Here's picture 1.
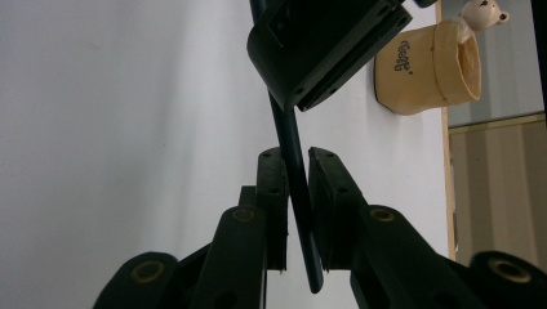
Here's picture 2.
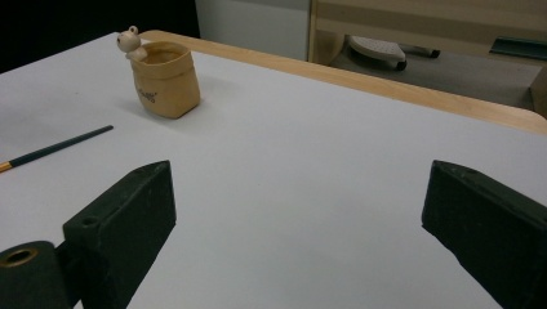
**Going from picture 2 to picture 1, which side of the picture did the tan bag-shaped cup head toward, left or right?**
right

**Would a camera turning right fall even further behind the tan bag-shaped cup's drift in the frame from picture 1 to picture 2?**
yes

